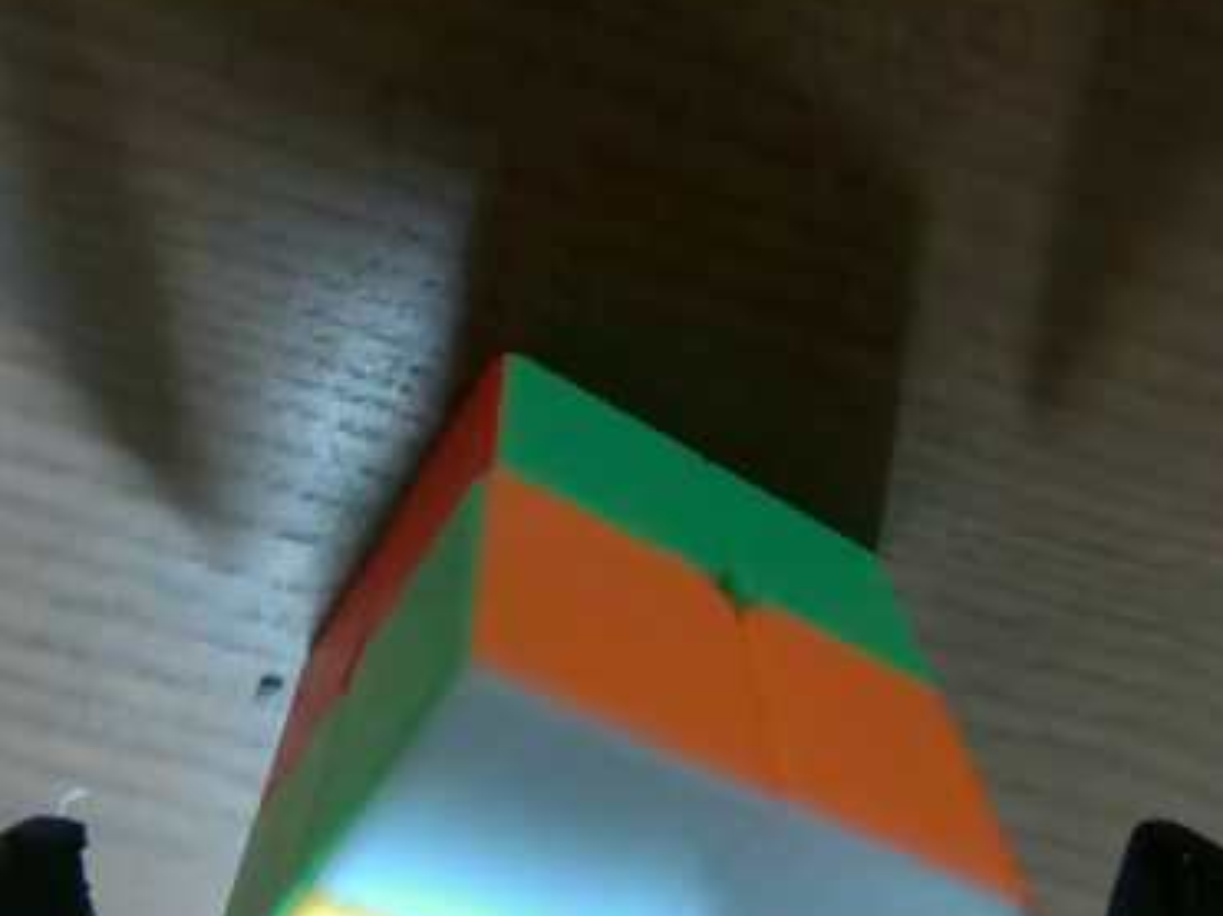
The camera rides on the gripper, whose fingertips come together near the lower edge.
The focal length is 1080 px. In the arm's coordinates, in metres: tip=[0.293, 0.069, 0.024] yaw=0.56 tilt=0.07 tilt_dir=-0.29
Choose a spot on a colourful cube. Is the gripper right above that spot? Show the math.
Colourful cube: pixel (631, 871)
Where the gripper would land: (572, 876)
Offset right in the image ≈ 0.004 m
Offset up in the image ≈ 0.016 m
Image right, in the arm's axes = (cos(yaw), sin(yaw)) = (cos(0.56), sin(0.56)) = (0.847, 0.531)
Image up, in the arm's axes = (-sin(yaw), cos(yaw)) = (-0.531, 0.847)
Move = offset right × image right + offset up × image up = 0.004 × (0.847, 0.531) + 0.016 × (-0.531, 0.847) = (-0.005, 0.016) m
Goal = tip + move = (0.293, 0.069) + (-0.005, 0.016) = (0.288, 0.085) m
Length of the move = √((-0.005)² + 0.016²) = 0.017 m
Lined up (within 0.02 m)? 0.017 < 0.02, so yes
